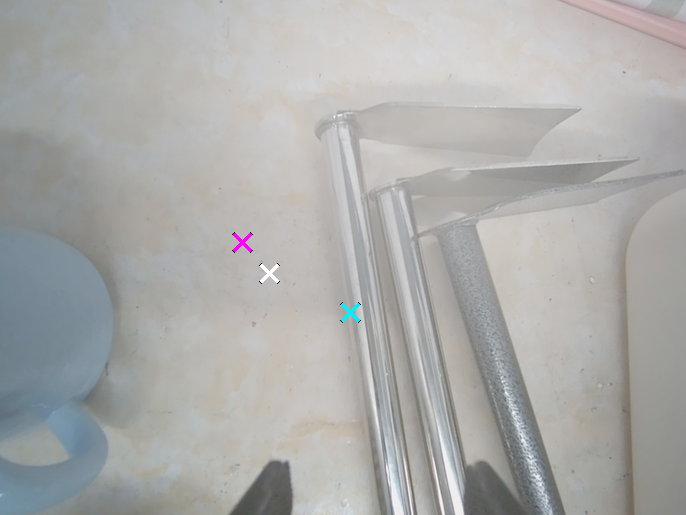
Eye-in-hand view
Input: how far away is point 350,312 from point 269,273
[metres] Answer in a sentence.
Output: They're about 0.056 m apart.
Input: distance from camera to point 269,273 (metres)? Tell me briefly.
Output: Roughly 0.214 m.
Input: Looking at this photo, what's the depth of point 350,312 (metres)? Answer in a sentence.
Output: Its depth is about 0.192 m.
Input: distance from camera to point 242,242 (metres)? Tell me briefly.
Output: Looks like 0.215 m.
